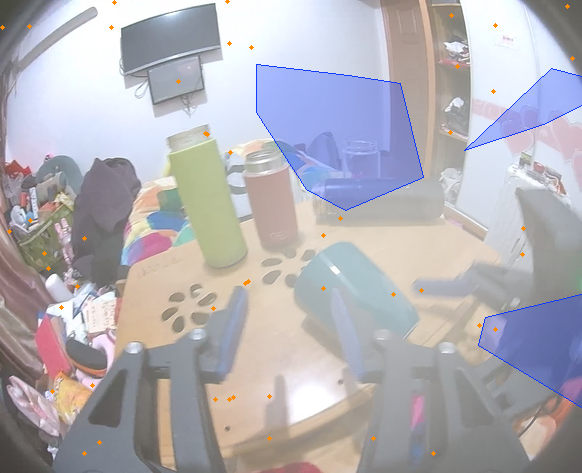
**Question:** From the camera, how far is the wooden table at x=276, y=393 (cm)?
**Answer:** 14.8

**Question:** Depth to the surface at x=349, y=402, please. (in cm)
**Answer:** 13.3

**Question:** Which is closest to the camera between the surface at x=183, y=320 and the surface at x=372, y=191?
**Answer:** surface at x=183, y=320

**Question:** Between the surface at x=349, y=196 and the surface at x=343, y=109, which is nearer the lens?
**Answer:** surface at x=349, y=196

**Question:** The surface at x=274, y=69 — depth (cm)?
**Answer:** 147.3

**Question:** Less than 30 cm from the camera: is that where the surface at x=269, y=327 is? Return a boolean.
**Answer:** True

